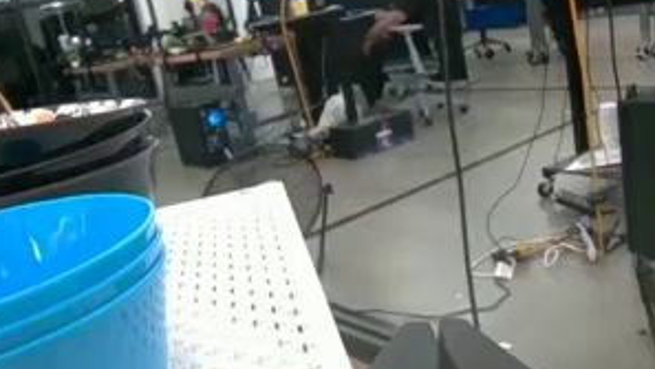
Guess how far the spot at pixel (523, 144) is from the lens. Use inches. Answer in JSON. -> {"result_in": 170.9}
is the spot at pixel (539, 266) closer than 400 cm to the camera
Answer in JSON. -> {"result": true}
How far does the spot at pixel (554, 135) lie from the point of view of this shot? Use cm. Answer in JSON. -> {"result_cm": 432.6}
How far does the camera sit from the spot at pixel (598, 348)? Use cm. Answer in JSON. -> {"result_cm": 206.8}
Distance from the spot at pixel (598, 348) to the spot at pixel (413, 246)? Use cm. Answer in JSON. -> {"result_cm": 123.3}
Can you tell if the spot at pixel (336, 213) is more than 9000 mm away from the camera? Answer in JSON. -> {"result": false}
